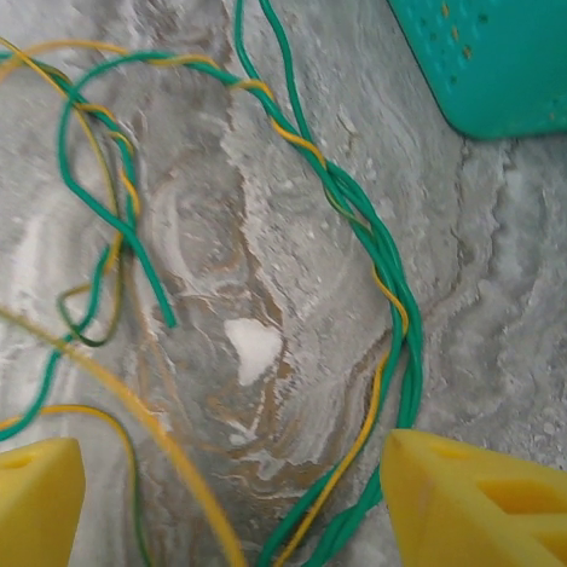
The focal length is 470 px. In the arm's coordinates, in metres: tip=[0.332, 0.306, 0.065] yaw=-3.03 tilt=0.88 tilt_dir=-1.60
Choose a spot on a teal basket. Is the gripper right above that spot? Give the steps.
Teal basket: pixel (503, 59)
Going straight down, the gripper lands at: (204, 468)
Offset right in the picture ≈ 0.098 m
Offset up in the picture ≈ 0.128 m
Picture right, in the arm's axes = (cos(yaw), sin(yaw)) = (cos(-3.03), sin(-3.03)) = (-0.994, -0.111)
Picture up, in the arm's axes = (-sin(yaw), cos(yaw)) = (0.111, -0.994)
Move = offset right × picture right + offset up × picture up = 0.098 × (-0.994, -0.111) + 0.128 × (0.111, -0.994) = (-0.083, -0.138) m
Target = tip + move = (0.332, 0.306) + (-0.083, -0.138) = (0.249, 0.168) m
Length of the move = √((-0.083)² + (-0.138)²) = 0.161 m
Lined up (within 0.02 m)? 0.161 ≥ 0.02, so no
